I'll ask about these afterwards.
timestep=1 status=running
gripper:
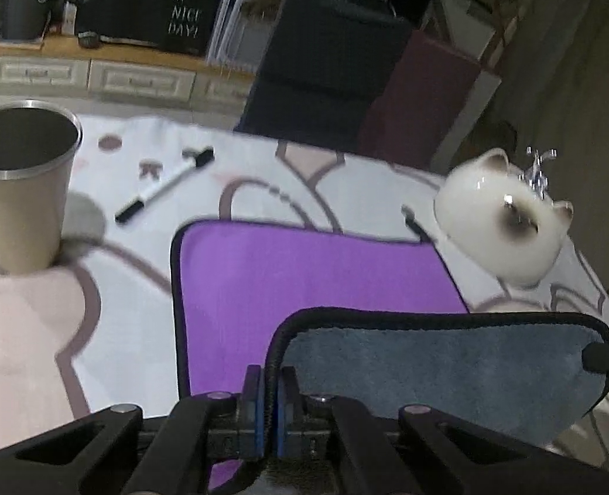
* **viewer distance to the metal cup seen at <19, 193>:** 21.2 cm
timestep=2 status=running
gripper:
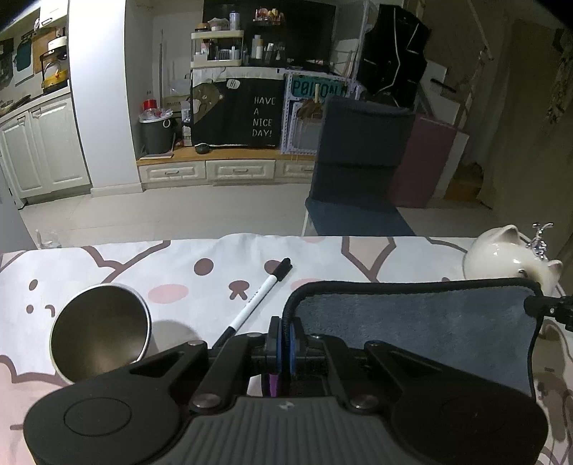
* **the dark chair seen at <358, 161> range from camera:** 94.4 cm
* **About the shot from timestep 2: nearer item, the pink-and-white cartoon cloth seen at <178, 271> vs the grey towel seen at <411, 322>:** the grey towel
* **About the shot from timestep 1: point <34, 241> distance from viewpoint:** 25.3 cm
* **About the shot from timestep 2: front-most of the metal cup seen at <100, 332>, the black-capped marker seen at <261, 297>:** the metal cup
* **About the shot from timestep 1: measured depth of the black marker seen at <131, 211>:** 34.8 cm
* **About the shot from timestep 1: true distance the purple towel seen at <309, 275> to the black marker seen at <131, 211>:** 16.1 cm
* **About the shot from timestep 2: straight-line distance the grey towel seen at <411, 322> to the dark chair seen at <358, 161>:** 88.7 cm
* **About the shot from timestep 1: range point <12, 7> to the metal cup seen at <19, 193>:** 186.9 cm
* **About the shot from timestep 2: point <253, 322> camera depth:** 28.0 cm
